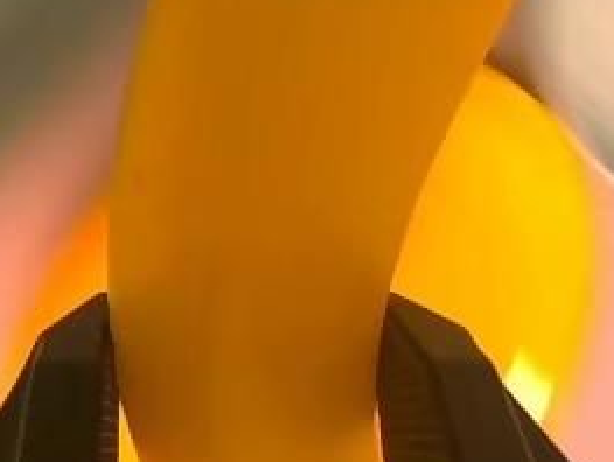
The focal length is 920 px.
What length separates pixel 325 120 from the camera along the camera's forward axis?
0.10 meters

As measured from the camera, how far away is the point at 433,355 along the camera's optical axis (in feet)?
0.36

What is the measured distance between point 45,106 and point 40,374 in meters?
0.10

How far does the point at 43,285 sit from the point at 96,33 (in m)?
0.06

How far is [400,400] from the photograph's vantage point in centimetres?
11.6

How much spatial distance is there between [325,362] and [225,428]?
0.050 feet

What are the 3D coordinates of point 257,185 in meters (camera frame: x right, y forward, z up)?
(-0.006, 0.103, 0.005)

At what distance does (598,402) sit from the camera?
0.35 meters

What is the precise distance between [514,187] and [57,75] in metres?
0.13

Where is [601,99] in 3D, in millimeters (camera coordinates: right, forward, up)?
(83, 279, 37)

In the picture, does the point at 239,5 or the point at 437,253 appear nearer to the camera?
the point at 239,5

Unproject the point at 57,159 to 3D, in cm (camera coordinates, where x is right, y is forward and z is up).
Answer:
(-5.4, 19.5, 1.5)

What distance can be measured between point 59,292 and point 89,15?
0.06 m

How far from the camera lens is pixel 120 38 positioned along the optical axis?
0.20 meters

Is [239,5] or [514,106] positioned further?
[514,106]

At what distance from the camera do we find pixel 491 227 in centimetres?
26.3

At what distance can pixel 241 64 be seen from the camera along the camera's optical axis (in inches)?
3.89

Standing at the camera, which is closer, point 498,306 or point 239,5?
point 239,5

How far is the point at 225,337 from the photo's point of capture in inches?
4.31

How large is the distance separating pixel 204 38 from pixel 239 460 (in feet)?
0.18

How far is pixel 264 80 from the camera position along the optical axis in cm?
10.0
